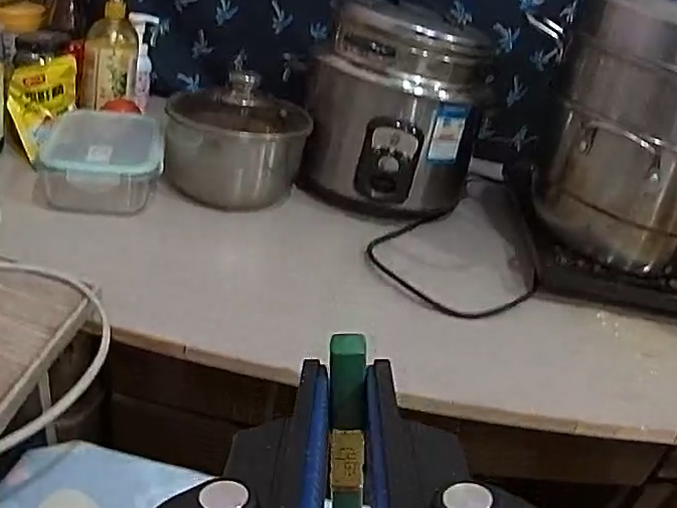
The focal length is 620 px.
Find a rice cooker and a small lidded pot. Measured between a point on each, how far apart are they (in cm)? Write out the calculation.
Rice cooker: at (395, 107), depth ≈ 73.4 cm
Small lidded pot: at (234, 147), depth ≈ 71.7 cm
Difference across the image ≈ 19.7 cm
Depth difference = 73.4 − 71.7 = 1.7 cm
Distance = √(difference across the image² + depth difference²) = √(19.7² + 1.7²) = 19.8 cm
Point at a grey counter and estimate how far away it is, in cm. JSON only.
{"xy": [244, 268], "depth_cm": 64.4}
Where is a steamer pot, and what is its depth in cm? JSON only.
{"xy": [657, 127], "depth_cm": 62.2}
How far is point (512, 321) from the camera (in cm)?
65.3
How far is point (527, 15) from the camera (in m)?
0.933
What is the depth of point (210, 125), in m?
0.713
